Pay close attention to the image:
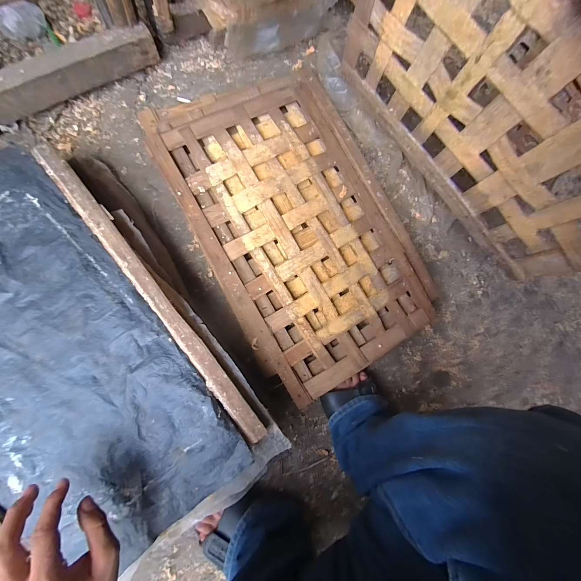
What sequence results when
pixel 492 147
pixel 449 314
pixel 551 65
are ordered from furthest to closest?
pixel 449 314 > pixel 492 147 > pixel 551 65

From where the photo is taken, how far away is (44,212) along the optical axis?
37.8 cm

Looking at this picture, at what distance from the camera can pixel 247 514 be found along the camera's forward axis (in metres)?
0.436

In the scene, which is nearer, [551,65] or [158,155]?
[551,65]

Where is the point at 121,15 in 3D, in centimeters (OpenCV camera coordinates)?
(-27.1, -44.3, 43.4)

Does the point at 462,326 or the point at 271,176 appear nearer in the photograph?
the point at 271,176

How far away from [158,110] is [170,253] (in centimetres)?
28.3

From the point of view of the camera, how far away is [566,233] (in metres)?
0.387

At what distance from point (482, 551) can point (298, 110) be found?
2.086ft

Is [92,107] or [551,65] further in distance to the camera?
[92,107]

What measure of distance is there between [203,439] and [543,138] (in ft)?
1.936

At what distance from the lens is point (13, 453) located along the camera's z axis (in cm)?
34.4

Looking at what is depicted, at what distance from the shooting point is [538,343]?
63.2 centimetres

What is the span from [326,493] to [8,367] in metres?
0.553

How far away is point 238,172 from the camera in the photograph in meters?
0.483

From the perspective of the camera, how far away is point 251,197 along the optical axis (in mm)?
482

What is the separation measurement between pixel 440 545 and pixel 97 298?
0.444 m

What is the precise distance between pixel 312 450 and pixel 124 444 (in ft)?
1.088

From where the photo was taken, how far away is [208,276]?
50.8cm

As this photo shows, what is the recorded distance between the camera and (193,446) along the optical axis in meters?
0.370

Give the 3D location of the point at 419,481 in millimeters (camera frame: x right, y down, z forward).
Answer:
(107, 159, 224)

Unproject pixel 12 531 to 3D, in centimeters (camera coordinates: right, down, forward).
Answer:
(-25.8, 22.4, 25.0)

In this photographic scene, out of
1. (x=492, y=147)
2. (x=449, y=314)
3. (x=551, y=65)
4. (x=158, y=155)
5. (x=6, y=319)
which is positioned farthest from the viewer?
(x=449, y=314)
